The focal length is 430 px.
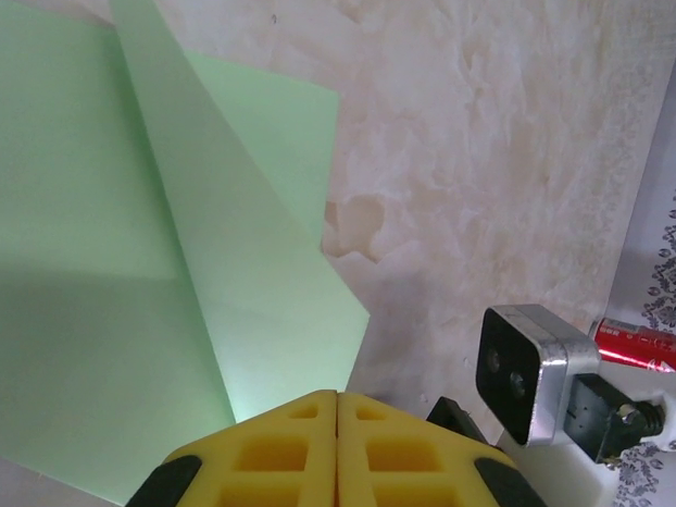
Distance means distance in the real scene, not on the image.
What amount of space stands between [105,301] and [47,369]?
0.020m

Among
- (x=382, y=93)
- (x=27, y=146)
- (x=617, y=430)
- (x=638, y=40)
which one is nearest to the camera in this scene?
(x=27, y=146)

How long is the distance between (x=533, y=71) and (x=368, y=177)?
0.167 meters

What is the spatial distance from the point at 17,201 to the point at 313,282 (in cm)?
9.6

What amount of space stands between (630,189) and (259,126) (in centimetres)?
61.0

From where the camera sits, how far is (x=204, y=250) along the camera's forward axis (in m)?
0.126

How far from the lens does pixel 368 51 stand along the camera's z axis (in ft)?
0.524

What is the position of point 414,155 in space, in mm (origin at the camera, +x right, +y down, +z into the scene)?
(35, -44, 194)

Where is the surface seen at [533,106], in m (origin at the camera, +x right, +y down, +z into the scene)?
(0.128, -0.096, 0.279)

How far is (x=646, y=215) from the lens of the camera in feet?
2.153

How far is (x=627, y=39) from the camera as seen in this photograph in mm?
411

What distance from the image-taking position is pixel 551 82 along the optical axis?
0.294m

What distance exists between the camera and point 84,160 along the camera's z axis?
0.325 ft

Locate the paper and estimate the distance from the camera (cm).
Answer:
[102, 264], 10.7 cm

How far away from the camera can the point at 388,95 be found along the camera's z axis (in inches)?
6.80

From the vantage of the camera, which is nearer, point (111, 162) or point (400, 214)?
point (111, 162)

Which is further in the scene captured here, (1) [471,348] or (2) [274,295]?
(1) [471,348]

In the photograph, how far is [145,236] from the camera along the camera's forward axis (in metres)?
0.113
